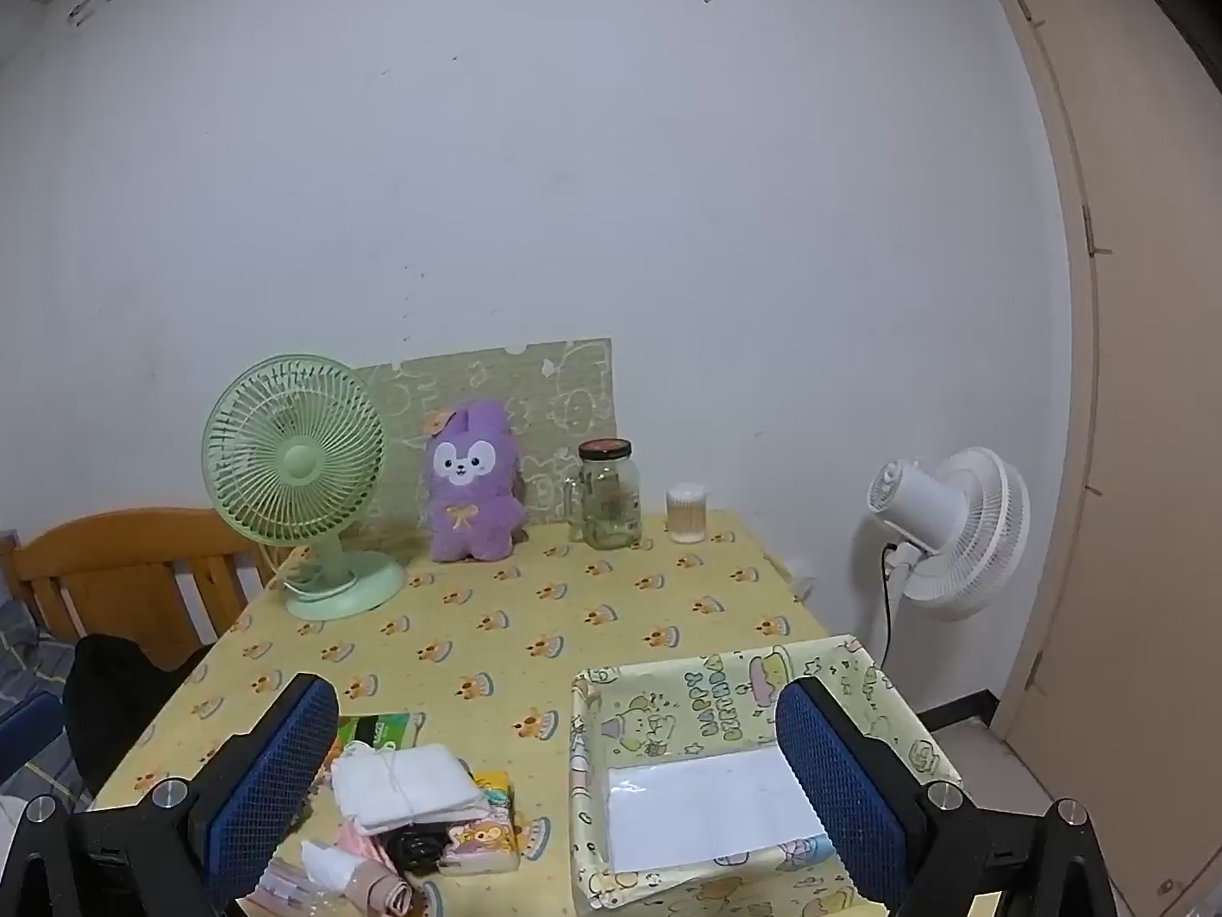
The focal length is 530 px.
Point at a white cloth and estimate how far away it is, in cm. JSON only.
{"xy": [385, 789], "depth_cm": 28.8}
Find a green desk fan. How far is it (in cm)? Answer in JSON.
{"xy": [293, 436], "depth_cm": 50.9}
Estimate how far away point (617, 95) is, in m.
0.605
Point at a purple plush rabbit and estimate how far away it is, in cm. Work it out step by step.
Position in the image: (475, 513)
Edges: (472, 402), (477, 558)
Apparent span = sqrt((477 - 472)^2 + (558 - 402)^2) = 156 px
Physical span: about 22.7 cm
Depth = focal length * physical span / apparent span = 530 * 22.7 / 156 = 77.1 cm
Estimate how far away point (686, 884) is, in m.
0.185
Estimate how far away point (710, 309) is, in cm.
73.6
